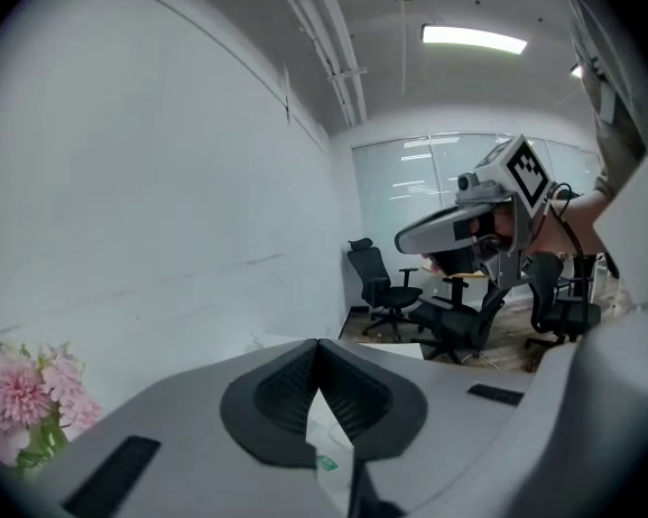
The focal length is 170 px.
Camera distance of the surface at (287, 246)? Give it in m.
0.904
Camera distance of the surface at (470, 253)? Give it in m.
0.163
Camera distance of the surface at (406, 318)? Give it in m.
1.858
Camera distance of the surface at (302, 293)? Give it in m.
1.029
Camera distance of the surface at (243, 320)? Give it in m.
0.560
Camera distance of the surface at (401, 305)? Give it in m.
1.558
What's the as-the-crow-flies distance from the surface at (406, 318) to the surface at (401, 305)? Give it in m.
0.453
